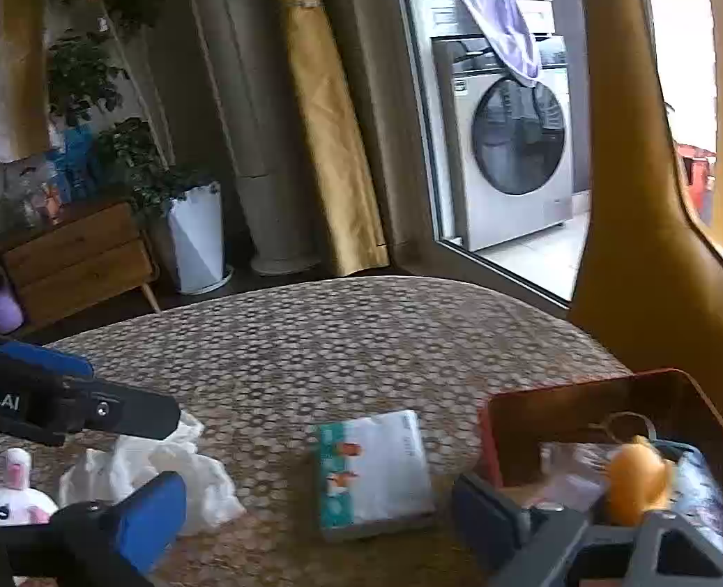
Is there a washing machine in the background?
Yes, a front-loading one is visible through the doorway.
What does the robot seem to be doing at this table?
It seems to be handling or tidying small items on the tabletop.
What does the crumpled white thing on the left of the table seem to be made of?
It looks like thin, soft tissue paper.
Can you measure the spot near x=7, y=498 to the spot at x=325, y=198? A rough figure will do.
5 ft
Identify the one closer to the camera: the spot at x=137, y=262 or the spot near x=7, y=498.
the spot near x=7, y=498
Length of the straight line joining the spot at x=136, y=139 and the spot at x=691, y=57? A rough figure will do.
8 ft
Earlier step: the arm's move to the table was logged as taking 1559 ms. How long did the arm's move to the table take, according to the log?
1559 ms
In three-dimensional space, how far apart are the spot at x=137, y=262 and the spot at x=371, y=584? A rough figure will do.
5 ft
